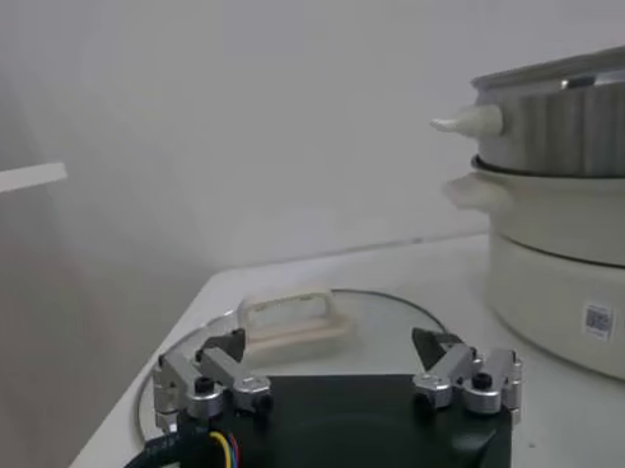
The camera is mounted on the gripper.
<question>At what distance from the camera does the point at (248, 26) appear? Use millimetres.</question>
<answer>around 578 mm</answer>
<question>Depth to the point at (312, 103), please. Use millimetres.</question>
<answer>around 604 mm</answer>
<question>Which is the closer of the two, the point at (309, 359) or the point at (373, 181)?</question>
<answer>the point at (309, 359)</answer>
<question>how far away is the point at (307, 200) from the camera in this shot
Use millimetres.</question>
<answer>around 645 mm</answer>
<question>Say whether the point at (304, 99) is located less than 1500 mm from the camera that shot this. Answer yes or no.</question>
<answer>yes</answer>
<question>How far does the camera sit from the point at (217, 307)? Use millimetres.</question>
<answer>around 536 mm</answer>
